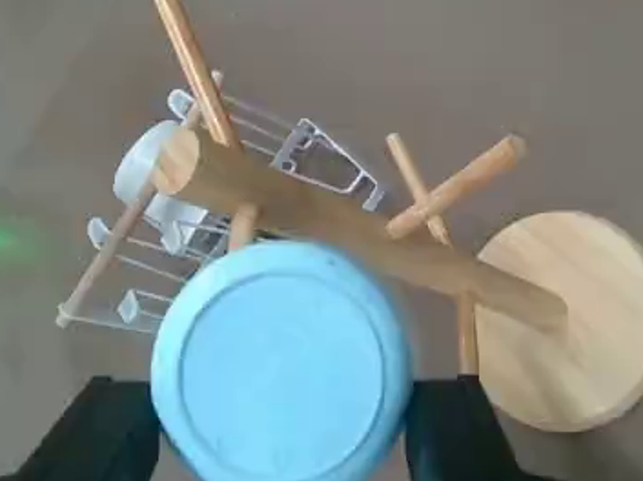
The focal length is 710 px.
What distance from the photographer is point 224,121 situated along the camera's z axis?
0.275 metres

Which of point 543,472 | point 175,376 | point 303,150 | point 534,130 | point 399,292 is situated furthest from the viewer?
point 303,150

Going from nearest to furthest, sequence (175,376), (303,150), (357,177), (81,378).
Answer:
(175,376) < (357,177) < (303,150) < (81,378)

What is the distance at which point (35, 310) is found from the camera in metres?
0.966

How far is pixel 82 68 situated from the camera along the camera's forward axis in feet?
3.445

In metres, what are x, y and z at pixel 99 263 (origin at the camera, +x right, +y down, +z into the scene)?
(-0.179, 0.017, 0.574)

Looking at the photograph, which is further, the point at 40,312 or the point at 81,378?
the point at 40,312

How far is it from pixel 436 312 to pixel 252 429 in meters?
0.445

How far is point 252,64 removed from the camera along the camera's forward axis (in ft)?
2.579

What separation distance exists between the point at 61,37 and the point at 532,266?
0.920m

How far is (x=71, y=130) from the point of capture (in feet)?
3.360

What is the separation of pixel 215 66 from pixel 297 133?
0.661 feet

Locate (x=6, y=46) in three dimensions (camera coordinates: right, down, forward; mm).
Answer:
(-578, -356, 1267)

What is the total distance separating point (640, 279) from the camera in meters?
0.456

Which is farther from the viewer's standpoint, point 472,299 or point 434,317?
point 434,317

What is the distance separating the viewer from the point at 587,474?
1.527ft

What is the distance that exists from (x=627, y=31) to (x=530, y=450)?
310 mm

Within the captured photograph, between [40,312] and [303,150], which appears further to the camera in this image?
[40,312]

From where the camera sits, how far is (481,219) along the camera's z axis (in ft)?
1.821

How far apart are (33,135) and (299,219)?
0.948 meters

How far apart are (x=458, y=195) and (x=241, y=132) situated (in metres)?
0.496

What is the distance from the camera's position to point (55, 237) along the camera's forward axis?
3.211ft

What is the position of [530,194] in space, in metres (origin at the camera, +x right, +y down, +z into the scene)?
(0.159, -0.036, 0.531)
